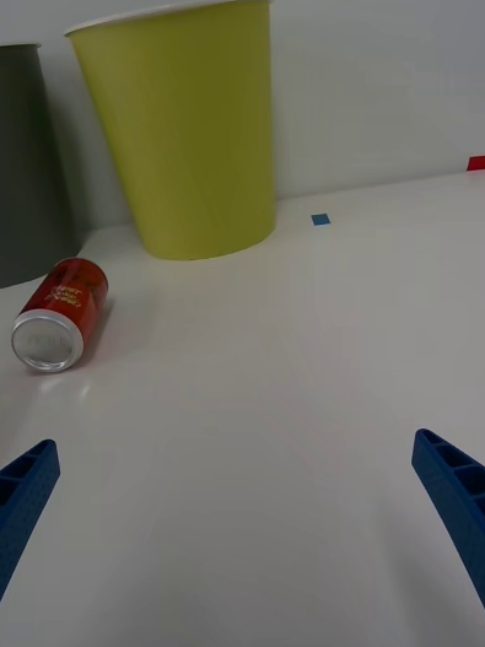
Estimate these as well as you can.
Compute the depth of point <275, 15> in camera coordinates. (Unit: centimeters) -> 54.0 centimeters
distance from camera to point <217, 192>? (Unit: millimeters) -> 474 millimeters
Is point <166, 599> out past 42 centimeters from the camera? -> no
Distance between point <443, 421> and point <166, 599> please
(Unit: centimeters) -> 16.4 centimeters
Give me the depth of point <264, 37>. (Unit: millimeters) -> 438 millimeters
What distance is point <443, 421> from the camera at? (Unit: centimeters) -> 26.0 centimeters
